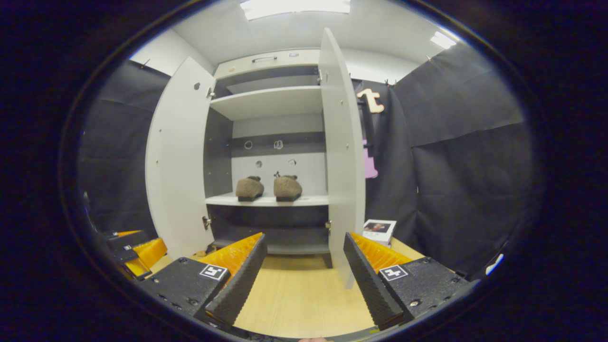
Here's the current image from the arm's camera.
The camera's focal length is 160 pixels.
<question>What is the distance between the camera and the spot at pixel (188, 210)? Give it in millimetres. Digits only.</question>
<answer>376</answer>
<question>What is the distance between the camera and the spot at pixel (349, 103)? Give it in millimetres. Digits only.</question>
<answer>213</answer>
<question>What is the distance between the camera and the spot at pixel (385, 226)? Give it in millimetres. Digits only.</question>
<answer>647</answer>
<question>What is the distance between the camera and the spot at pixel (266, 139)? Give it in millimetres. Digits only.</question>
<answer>741</answer>
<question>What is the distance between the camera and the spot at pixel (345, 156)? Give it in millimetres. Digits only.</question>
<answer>260</answer>
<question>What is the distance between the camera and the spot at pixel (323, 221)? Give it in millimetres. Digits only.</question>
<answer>732</answer>
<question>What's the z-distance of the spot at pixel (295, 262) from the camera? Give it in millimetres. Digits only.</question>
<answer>536</answer>
